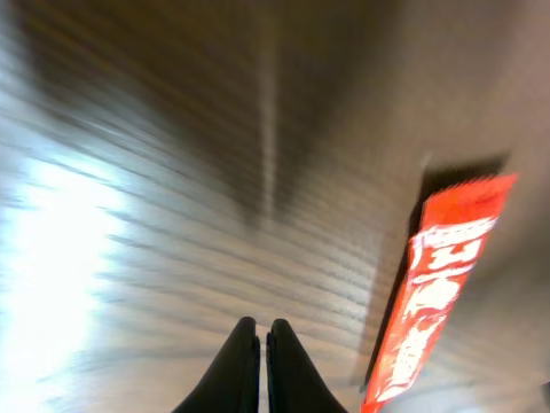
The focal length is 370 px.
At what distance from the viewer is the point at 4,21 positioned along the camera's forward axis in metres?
0.06

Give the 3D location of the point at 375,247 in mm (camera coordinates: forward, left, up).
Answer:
(133, -35, -14)

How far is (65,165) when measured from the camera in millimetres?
79

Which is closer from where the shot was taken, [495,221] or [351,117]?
[351,117]

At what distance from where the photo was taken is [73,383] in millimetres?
127

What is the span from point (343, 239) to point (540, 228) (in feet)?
0.32

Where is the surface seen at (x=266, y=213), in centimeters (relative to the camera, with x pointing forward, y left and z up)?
(10.6, 0.3, -0.2)

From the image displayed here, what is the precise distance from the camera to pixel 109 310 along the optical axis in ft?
0.36

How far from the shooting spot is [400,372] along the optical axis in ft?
0.64

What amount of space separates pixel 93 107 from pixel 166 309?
0.229 ft

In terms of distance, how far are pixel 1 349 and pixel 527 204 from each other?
189mm

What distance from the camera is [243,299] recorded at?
12.8cm

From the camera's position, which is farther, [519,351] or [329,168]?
[519,351]

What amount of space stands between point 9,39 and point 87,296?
69 mm

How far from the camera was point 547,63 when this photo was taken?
4.16 inches

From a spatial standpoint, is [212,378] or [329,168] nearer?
[212,378]

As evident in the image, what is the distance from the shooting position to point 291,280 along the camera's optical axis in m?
0.13

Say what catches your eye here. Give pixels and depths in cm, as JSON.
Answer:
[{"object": "sachet", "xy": [441, 286], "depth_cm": 14.8}]
